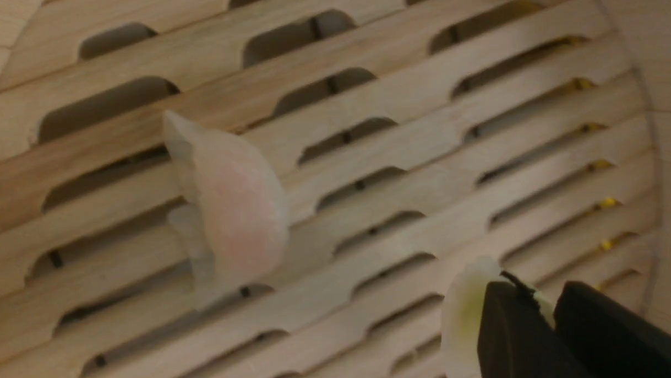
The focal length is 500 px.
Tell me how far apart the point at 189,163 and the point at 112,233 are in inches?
1.04

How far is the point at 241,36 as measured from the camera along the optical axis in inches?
4.90

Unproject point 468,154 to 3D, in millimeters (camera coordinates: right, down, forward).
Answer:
(39, -10, 145)

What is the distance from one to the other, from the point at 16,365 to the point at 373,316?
0.09 meters

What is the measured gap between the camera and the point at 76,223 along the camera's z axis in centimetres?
11.8

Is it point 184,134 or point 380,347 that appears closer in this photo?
point 184,134

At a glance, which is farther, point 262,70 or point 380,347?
point 380,347

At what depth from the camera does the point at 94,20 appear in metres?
0.12

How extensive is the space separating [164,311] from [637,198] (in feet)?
0.50

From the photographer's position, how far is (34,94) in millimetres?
113

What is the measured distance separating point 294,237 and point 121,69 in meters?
0.06

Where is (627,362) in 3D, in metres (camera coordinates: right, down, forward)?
(0.051, 0.030, 0.086)

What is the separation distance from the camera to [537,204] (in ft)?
0.52

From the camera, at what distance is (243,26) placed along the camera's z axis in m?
0.12

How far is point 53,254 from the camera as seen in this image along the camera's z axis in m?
0.12

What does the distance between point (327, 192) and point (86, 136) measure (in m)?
0.06

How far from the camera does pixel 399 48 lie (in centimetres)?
13.5

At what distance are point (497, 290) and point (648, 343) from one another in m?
0.03

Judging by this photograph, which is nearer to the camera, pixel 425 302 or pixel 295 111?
pixel 295 111

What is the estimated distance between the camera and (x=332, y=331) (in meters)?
0.14

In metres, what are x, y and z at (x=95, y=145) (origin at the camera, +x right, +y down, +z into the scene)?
(-0.056, -0.010, 0.117)
